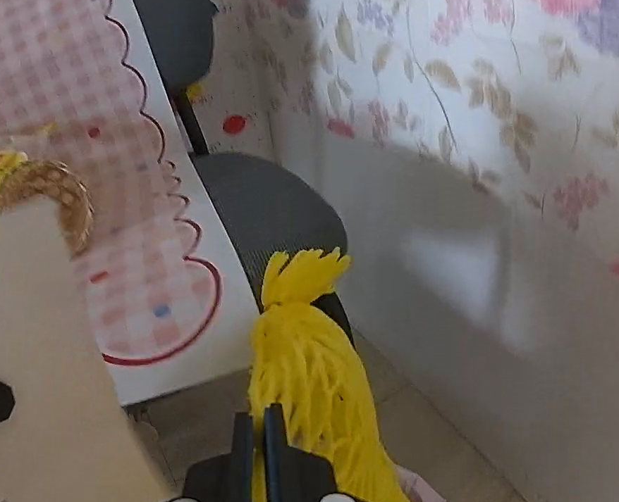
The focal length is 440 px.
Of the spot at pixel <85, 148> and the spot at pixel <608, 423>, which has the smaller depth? the spot at pixel <608, 423>
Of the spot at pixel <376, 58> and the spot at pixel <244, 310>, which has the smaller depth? the spot at pixel <244, 310>
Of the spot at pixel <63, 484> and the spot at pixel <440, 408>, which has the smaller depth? the spot at pixel <63, 484>
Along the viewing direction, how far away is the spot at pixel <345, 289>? 876 millimetres
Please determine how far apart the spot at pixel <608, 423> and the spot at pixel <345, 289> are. 576 millimetres
